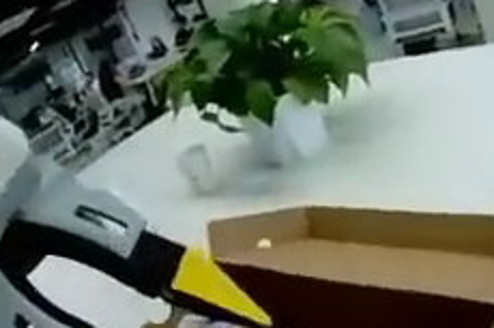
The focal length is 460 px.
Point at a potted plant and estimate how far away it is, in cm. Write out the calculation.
Location: (260, 67)
Opposite edges: (199, 28), (327, 98)
Size in the image = √((327 − 199)² + (98 − 28)²) = 146 px
Actual size ≈ 24.6 cm
Depth = focal length × actual size ÷ size in the image = 460 × 24.6 ÷ 146 = 77.5 cm
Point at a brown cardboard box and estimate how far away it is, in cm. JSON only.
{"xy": [402, 292], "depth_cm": 30.0}
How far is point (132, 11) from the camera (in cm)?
561.9
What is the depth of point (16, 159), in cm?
16.3
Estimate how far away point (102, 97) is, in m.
5.426
